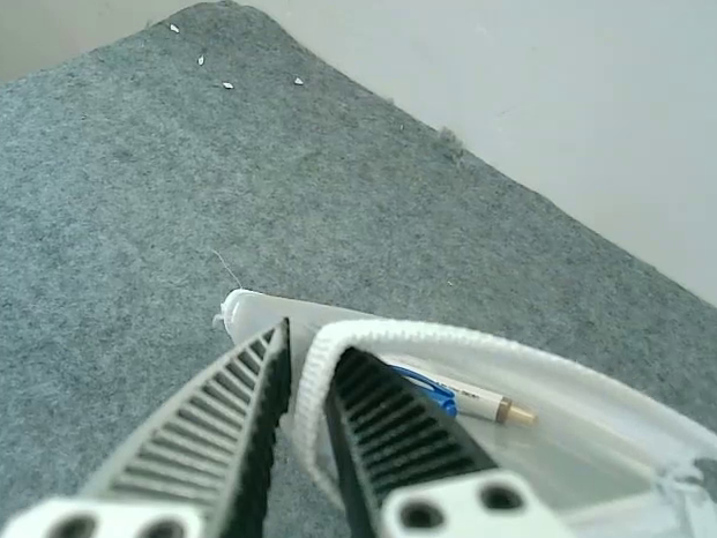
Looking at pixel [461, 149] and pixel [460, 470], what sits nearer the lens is pixel [460, 470].
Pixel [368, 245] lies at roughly 0.36 m from the camera.
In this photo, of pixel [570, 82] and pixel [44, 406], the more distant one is pixel [570, 82].
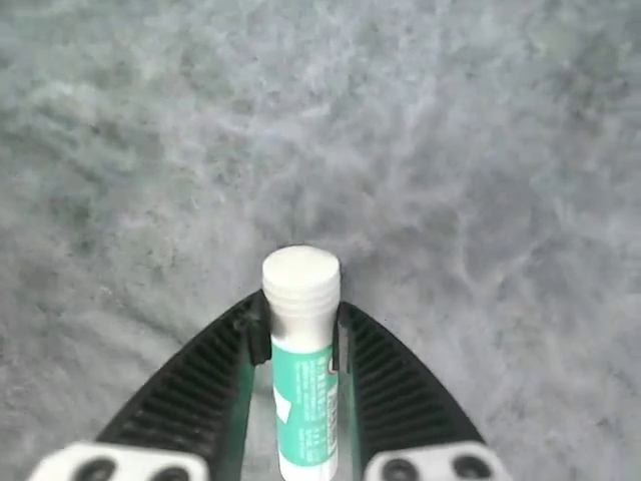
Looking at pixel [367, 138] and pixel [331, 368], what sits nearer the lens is pixel [367, 138].
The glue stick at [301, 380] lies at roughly 0.13 m from the camera.
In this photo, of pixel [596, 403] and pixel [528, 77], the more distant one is pixel [596, 403].
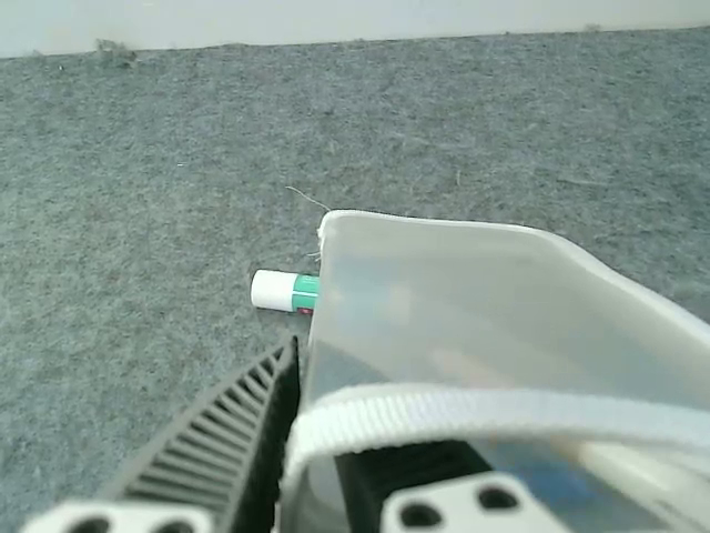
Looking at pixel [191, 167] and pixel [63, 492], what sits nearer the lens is pixel [63, 492].
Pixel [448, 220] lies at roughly 0.26 m from the camera.
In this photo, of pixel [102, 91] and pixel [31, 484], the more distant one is pixel [102, 91].
